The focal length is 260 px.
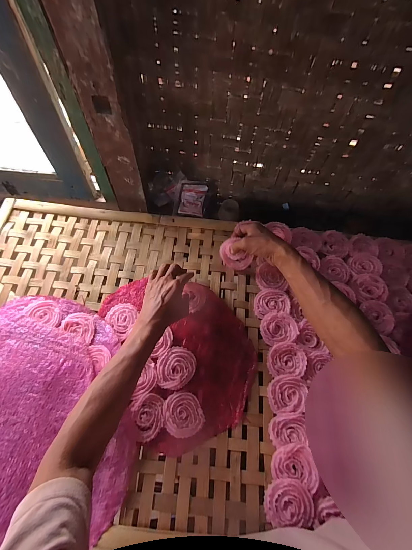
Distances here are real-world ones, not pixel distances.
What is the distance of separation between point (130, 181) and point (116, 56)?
253 mm

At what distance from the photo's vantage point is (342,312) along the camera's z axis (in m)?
0.386

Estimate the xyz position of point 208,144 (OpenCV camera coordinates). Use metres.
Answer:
(0.006, -0.332, 0.664)

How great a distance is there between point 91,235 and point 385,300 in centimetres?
67.6

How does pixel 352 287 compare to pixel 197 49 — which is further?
pixel 352 287

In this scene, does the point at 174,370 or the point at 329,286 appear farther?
the point at 174,370

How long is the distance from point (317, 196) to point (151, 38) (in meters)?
0.560

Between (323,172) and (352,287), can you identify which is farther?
(323,172)

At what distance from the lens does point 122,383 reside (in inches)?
15.28

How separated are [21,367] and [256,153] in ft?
2.247

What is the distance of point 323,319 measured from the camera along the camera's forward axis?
0.409 metres

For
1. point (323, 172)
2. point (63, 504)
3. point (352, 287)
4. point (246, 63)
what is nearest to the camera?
point (63, 504)

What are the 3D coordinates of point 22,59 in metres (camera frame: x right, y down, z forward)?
(-0.320, -0.377, 0.454)

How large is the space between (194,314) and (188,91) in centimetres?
47.5

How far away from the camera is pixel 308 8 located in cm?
41.7

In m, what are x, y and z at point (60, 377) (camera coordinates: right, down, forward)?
(-0.251, 0.178, 0.449)

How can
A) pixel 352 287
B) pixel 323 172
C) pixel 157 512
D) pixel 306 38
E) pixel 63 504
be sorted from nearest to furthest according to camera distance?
1. pixel 63 504
2. pixel 157 512
3. pixel 306 38
4. pixel 352 287
5. pixel 323 172

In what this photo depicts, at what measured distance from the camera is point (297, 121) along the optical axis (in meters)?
0.577

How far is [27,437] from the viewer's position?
0.409 meters

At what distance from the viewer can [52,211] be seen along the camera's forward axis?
0.636 metres

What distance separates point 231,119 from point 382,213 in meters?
0.519

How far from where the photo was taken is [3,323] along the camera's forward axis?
0.489 meters

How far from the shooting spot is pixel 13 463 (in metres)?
0.397
